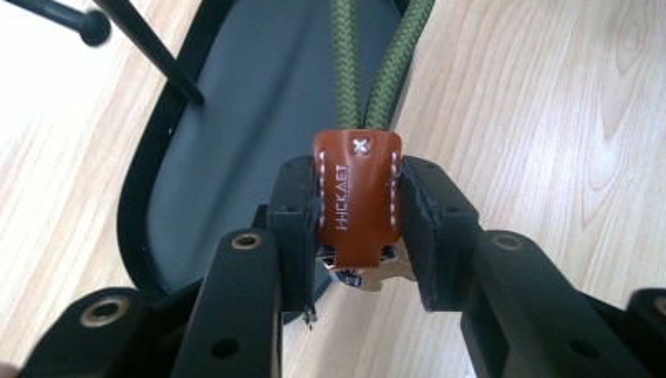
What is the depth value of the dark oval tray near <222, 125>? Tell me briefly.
About 27.0 centimetres from the camera.
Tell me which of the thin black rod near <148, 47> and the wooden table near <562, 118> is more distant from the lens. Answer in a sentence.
The wooden table is further.
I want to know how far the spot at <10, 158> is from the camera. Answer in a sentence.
It's about 26.4 centimetres away.
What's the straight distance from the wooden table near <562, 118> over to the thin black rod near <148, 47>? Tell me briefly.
Straight line: 29.2 centimetres.
